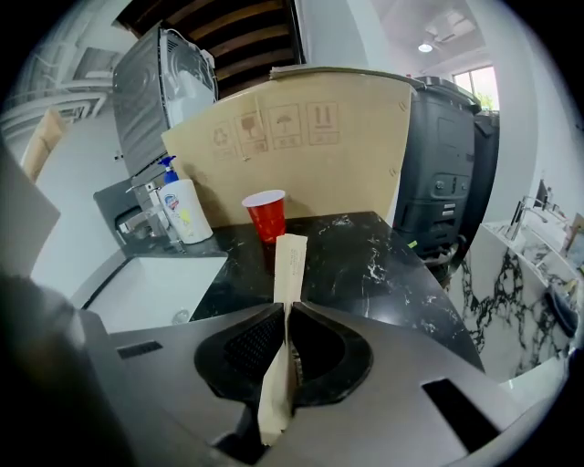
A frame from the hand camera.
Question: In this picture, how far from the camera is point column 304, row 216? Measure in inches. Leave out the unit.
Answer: 11.9

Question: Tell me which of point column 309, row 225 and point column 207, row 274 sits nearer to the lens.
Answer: point column 207, row 274

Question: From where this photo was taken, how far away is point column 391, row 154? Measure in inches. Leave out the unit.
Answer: 7.7

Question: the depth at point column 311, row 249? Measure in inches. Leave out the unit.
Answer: 8.4

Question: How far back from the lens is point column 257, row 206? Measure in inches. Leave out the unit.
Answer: 7.9

